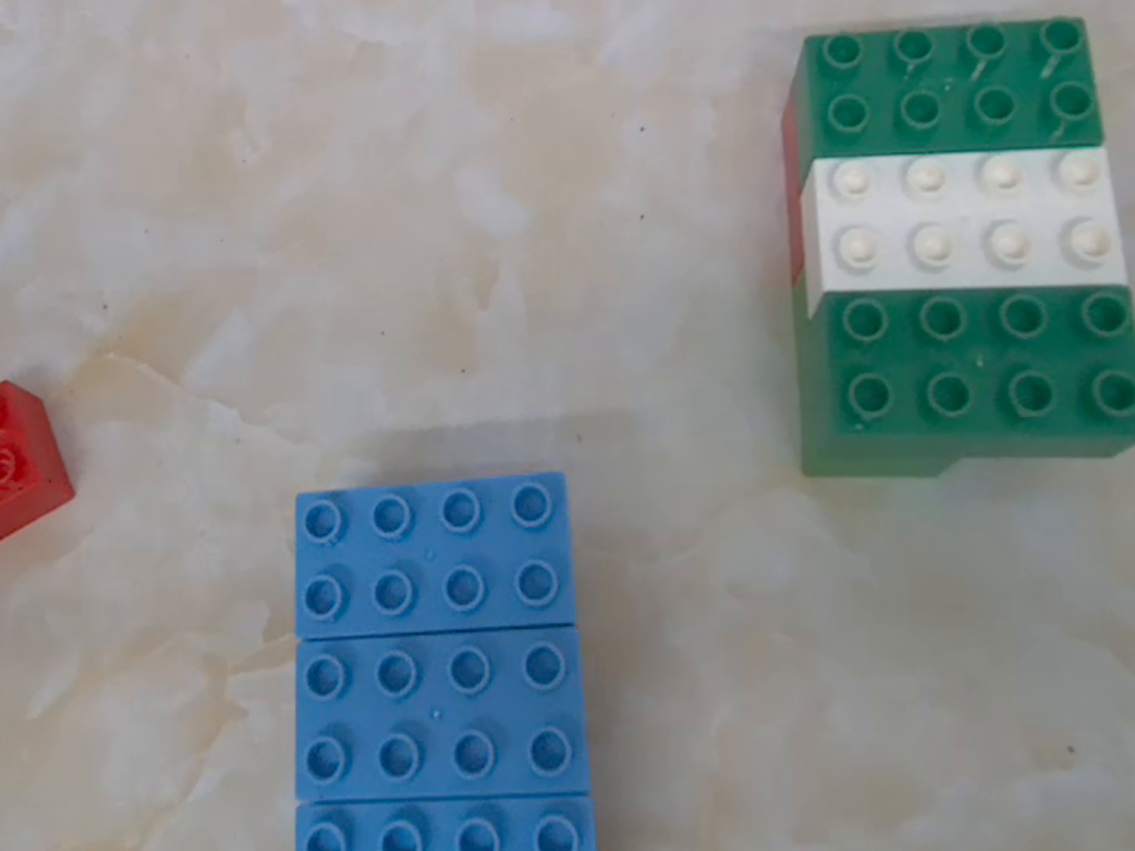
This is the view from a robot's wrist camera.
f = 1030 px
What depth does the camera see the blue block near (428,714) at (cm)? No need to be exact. About 23 cm.
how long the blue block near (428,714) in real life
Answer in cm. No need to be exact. About 6 cm.
